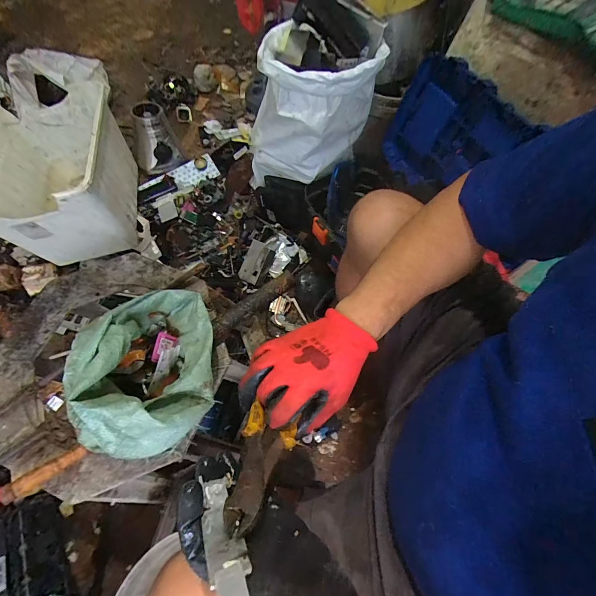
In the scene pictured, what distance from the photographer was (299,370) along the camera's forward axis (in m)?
0.31

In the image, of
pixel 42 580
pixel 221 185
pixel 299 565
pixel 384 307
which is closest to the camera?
pixel 299 565

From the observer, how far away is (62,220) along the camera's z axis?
2.539 ft

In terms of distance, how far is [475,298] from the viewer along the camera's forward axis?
42.3 centimetres

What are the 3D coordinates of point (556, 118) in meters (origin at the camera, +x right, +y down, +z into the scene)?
(0.498, -0.347, 0.618)

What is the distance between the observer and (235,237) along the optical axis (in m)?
1.03

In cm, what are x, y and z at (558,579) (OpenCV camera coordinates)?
(16.3, 17.5, 20.0)

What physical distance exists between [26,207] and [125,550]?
936 millimetres

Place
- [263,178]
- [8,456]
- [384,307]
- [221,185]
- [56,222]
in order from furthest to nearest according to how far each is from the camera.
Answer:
[221,185], [263,178], [56,222], [8,456], [384,307]

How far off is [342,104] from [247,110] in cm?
62.6

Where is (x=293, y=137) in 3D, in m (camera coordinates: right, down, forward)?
(-0.010, -0.381, 0.762)

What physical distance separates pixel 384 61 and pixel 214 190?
0.61 metres

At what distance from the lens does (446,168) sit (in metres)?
0.83

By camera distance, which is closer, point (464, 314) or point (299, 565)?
point (299, 565)

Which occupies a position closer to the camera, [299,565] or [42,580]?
[299,565]

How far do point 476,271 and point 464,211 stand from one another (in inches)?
3.40

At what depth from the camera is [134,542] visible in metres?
0.80

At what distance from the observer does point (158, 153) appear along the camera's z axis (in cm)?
106.7

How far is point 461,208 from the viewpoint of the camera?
370 millimetres

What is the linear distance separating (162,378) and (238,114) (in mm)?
1134

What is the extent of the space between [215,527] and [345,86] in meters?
0.76

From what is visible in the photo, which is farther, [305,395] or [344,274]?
[344,274]

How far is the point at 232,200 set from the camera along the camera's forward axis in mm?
1049
